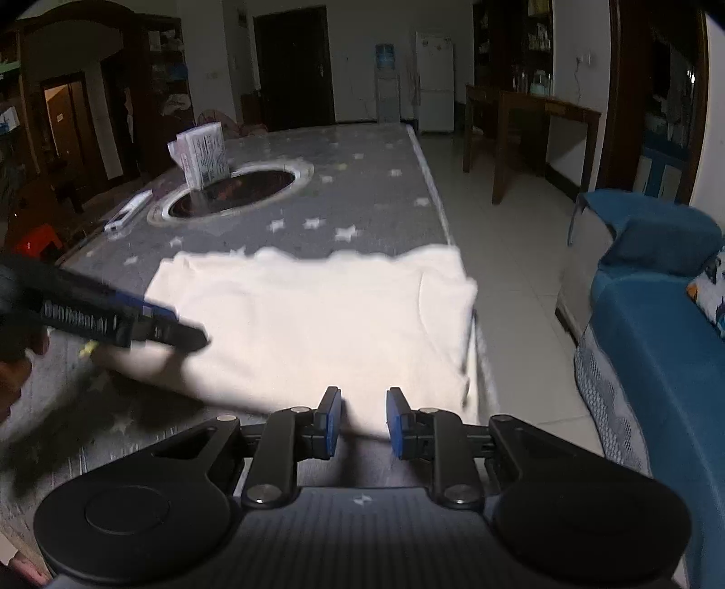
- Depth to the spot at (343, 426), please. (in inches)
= 6.6
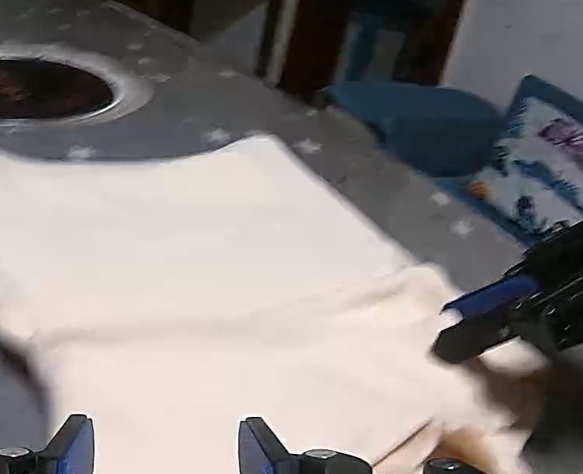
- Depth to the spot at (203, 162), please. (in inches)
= 16.5
